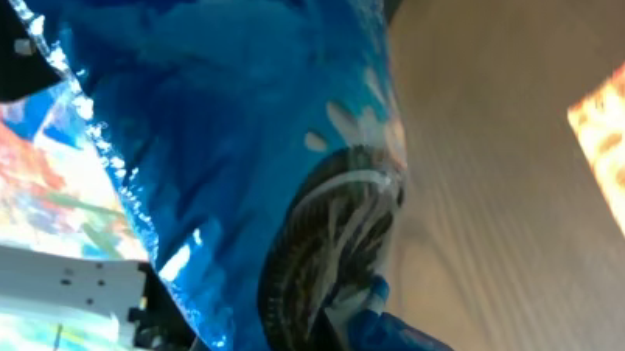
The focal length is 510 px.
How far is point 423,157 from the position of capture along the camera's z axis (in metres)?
0.37

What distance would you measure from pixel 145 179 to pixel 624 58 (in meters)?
0.23

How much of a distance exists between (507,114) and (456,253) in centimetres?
8.6

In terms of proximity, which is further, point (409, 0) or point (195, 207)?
point (409, 0)

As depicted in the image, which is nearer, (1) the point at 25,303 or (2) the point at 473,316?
(2) the point at 473,316

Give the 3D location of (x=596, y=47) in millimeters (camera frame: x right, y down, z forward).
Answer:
(129, -59, 246)

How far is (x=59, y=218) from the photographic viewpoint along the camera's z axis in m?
1.13

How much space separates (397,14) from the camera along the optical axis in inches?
18.63

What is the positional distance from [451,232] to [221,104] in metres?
0.27

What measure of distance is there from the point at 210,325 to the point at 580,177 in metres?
0.22

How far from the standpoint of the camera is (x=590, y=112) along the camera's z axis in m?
0.20

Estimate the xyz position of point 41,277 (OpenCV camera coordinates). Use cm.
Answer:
(-24.1, 9.1, 42.4)

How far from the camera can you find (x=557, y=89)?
10.35 inches

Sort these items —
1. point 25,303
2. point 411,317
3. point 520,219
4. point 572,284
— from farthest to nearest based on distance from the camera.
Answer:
1. point 25,303
2. point 411,317
3. point 520,219
4. point 572,284

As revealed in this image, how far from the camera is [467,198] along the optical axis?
1.031 feet

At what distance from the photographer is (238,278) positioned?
0.07m

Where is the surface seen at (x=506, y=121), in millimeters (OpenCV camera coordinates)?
(107, -30, 295)

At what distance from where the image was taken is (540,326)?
9.49 inches

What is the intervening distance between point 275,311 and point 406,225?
12.37 inches

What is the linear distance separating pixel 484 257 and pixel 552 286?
5.1cm

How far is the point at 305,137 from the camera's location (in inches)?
2.95

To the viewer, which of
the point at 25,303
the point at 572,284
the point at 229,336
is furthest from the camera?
the point at 25,303

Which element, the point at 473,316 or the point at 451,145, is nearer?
the point at 473,316
